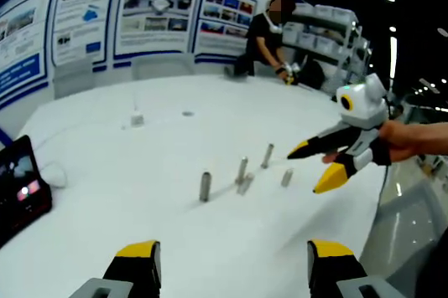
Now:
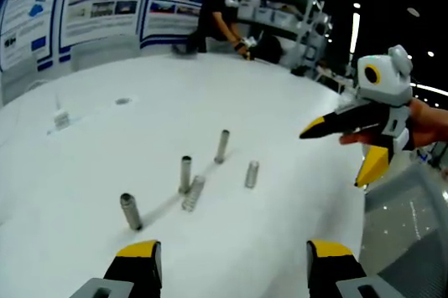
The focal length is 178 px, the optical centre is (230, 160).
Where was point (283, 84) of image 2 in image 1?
[323, 108]
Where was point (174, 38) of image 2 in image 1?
[225, 58]
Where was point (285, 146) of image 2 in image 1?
[316, 162]
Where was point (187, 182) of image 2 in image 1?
[242, 175]
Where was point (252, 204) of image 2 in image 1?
[285, 197]
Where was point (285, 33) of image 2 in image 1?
[327, 58]
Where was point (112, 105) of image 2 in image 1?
[178, 115]
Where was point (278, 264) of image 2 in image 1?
[298, 239]
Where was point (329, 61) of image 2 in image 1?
hidden
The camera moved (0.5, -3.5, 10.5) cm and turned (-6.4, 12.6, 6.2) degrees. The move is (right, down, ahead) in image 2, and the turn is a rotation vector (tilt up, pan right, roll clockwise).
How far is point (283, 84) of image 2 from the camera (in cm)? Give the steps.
Same point in image 1: (323, 108)
Lens distortion: too large to triangulate
Estimated depth ~ 88.7 cm
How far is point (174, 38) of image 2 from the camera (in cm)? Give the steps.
Same point in image 1: (225, 58)
Lens distortion: too large to triangulate
Estimated depth ~ 194.7 cm
